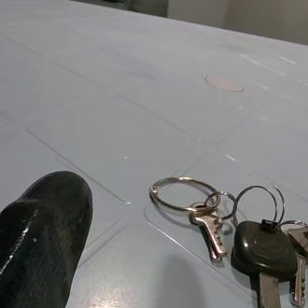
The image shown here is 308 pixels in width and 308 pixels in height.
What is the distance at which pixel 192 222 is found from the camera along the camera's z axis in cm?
21.4

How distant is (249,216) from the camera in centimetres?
22.8

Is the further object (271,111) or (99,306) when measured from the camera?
(271,111)

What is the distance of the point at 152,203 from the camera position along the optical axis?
0.729 ft

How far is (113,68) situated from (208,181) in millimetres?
222

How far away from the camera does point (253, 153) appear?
12.05 inches

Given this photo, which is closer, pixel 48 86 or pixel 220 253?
pixel 220 253

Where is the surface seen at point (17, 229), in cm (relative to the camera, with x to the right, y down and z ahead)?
(-2.5, 1.4, 7.1)

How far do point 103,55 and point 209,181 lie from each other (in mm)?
267

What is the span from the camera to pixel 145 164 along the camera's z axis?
25.8 centimetres

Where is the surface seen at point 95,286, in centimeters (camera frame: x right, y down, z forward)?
(-2.5, 5.6, 16.3)

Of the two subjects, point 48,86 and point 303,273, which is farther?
point 48,86

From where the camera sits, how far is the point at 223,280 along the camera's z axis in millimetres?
181

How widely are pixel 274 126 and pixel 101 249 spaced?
0.816 ft

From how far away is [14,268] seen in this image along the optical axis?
6.4cm

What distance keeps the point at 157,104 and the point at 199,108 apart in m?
0.043

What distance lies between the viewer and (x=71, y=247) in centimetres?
8.7
